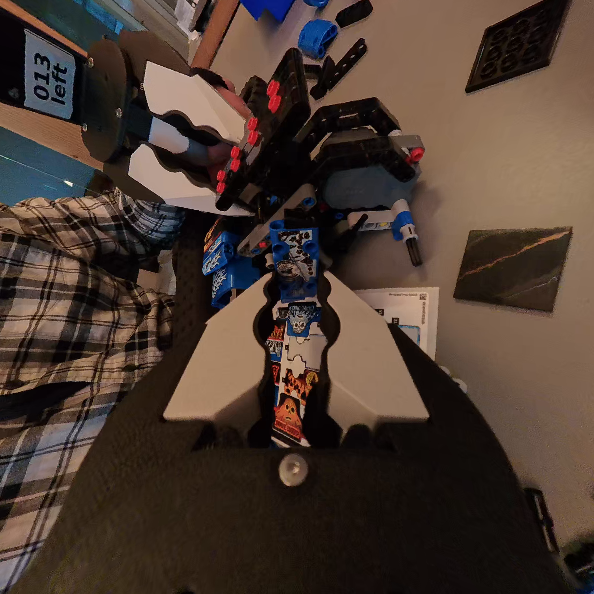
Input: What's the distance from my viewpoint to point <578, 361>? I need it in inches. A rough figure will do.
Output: 3 inches
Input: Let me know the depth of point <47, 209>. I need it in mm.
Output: 341 millimeters
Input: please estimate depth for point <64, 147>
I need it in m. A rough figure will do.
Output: 0.60 meters
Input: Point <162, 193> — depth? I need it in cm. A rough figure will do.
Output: 17 centimeters
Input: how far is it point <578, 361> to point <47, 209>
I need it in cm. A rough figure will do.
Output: 53 centimeters
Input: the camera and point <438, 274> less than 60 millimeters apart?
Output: no
